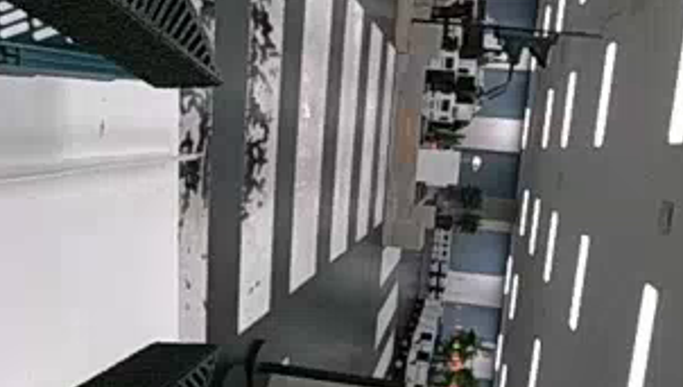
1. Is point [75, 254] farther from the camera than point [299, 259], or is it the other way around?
Point [299, 259] is more distant.
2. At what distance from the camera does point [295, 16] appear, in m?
3.02 metres, roughly.
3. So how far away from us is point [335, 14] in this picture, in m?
3.75 metres.
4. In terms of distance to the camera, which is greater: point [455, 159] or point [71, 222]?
That would be point [455, 159].
